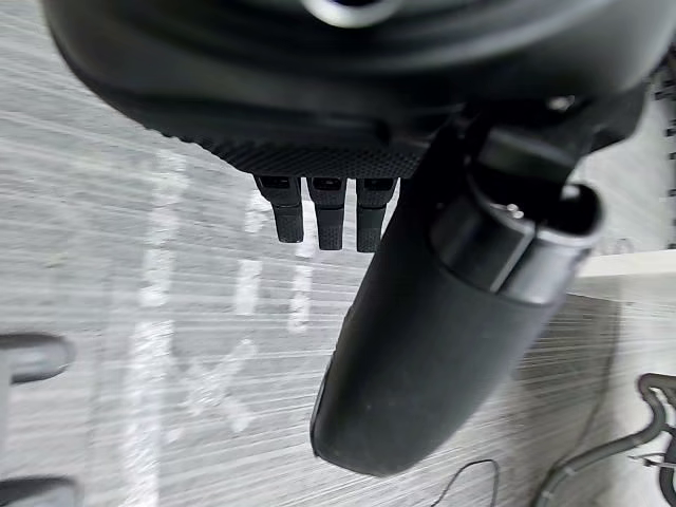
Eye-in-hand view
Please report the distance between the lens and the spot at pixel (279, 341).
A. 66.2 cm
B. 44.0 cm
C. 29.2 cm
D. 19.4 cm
A
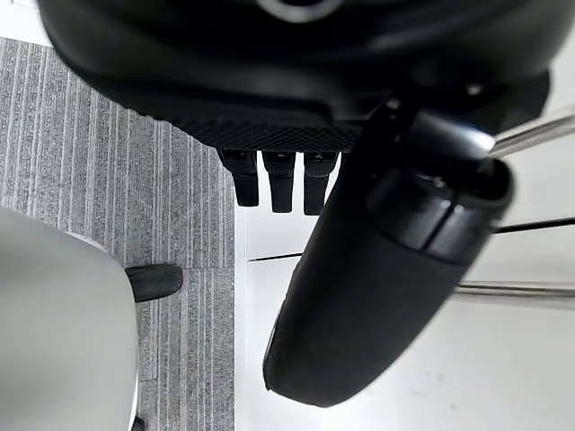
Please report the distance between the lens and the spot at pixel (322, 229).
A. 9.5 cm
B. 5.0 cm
B
